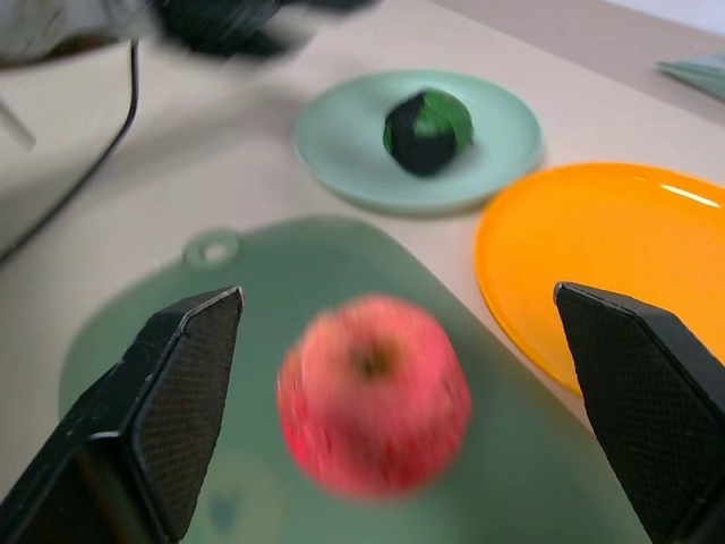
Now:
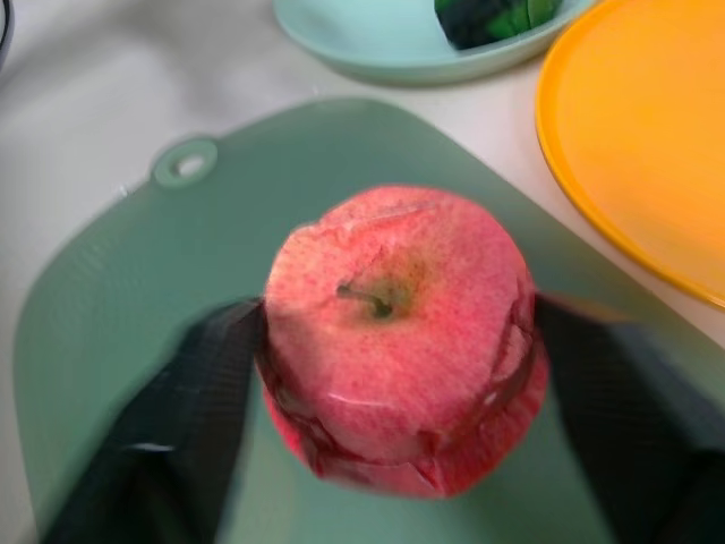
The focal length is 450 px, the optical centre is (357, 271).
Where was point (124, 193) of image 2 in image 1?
[158, 267]
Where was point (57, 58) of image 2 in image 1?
[110, 151]
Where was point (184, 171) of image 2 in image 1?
[210, 257]
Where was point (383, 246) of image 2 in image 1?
[365, 328]
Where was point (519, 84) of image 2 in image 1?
[465, 224]
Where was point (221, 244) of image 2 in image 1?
hidden
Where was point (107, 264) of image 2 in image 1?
[141, 321]
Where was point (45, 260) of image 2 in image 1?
[89, 312]
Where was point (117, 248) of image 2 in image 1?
[150, 309]
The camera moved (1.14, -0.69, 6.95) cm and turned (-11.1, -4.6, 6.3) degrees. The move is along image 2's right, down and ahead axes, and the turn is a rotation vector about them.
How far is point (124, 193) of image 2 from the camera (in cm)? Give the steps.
In image 1: (158, 267)
Lens distortion: small
With the camera's turn undone = (158, 267) rotated by (11.1, 4.6, -6.3) degrees = (193, 200)
Shift in x = 193 - 124 = 69 px
Pixels from centre = 193 - 357 = -164 px
Depth = (focal length * move right - pixels from centre * move ahead) / shift = (450 * 1.14 - (-164) * 6.95) / 69 = (513 - (-1139.8)) / 69 = 1652.8 / 69 = 24.0 cm
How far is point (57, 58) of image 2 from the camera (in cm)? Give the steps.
In image 1: (110, 151)
Lens distortion: small
With the camera's turn undone = (110, 151) rotated by (11.1, 4.6, -6.3) degrees = (124, 86)
Shift in x = 124 - 57 = 67 px
Pixels from centre = 124 - 357 = -233 px
Depth = (focal length * move right - pixels from centre * move ahead) / shift = (450 * 1.14 - (-233) * 6.95) / 67 = (513 - (-1619.35)) / 67 = 2132.35 / 67 = 31.8 cm
